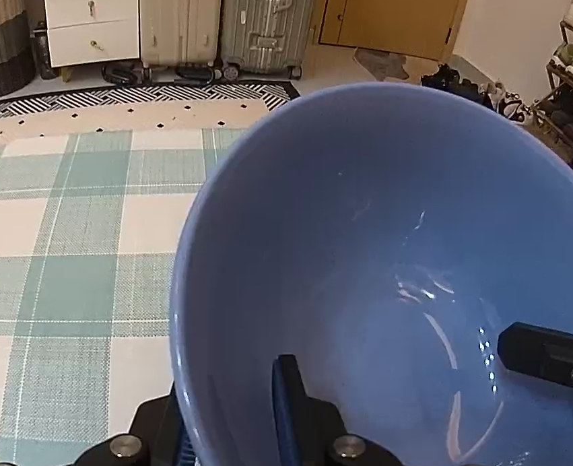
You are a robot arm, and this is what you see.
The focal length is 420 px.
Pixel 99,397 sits 9.3 in from the camera.
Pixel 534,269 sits 6.0 in from the camera.
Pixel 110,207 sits 14.2 in from the camera.
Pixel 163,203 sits 14.8 in from the camera.
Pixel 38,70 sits 63.3 in from the camera.
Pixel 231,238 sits 4.4 in from the camera.
